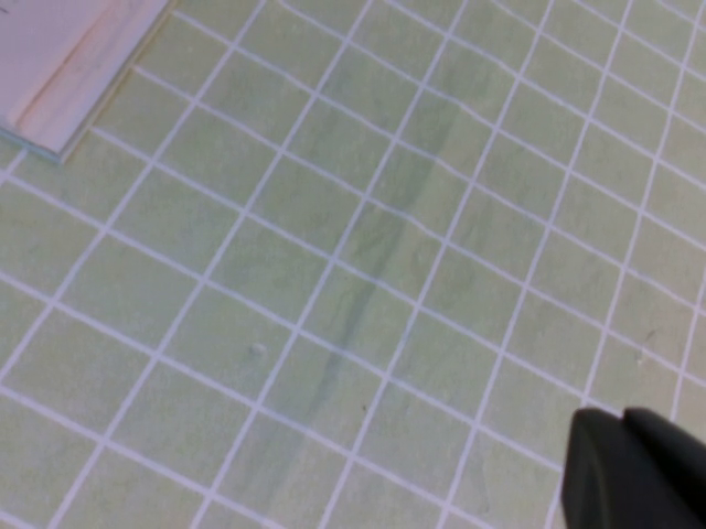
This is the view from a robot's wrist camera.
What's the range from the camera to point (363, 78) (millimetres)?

Approximately 367mm.

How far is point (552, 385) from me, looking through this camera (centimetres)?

Approximately 33.9cm.

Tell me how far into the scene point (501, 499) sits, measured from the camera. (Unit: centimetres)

Approximately 31.4cm.

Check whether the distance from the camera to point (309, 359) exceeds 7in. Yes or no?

Yes.

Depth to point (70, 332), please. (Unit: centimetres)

Approximately 28.5cm.

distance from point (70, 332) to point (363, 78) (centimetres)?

Approximately 20.0cm.

